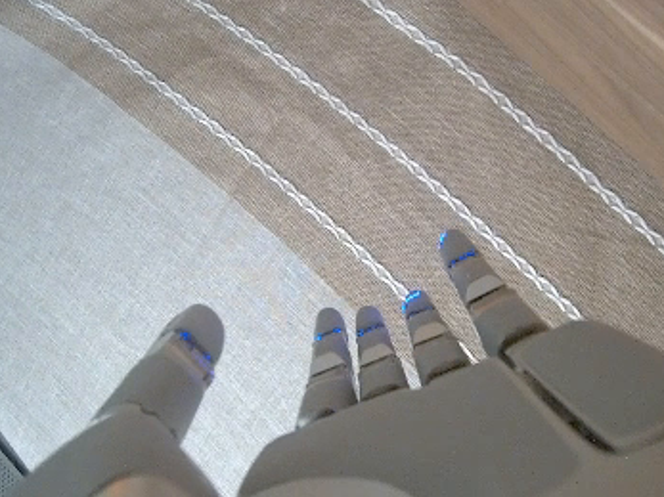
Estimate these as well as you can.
Input: the depth at pixel (626, 0) (m)? Digits only.
Output: 0.26
Input: Range to pixel (391, 253) (m)? Digits only.
Output: 0.47
Input: Which of pixel (402, 140) or pixel (50, 226) is the shorter distance from the camera?
Output: pixel (402, 140)
Input: Out of pixel (132, 180) and pixel (446, 140), which one is the farther away?
Output: pixel (132, 180)
